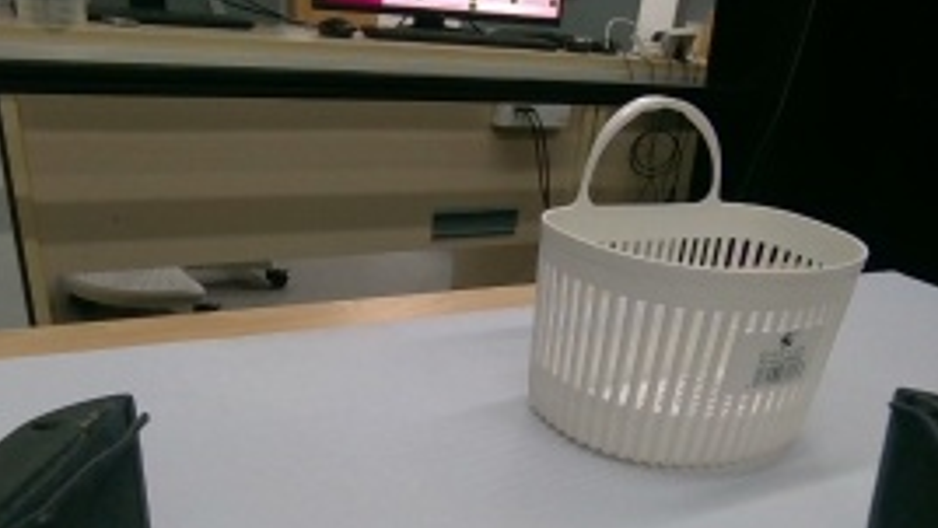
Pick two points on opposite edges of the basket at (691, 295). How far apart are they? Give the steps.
Physical size ≈ 14.4 cm
Opposite edges: (539, 237), (829, 349)
Apparent size = sqrt((829 - 539)^2 + (349 - 237)^2) = 311 px
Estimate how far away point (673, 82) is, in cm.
160.2
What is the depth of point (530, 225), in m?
1.759
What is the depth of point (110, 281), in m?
1.960
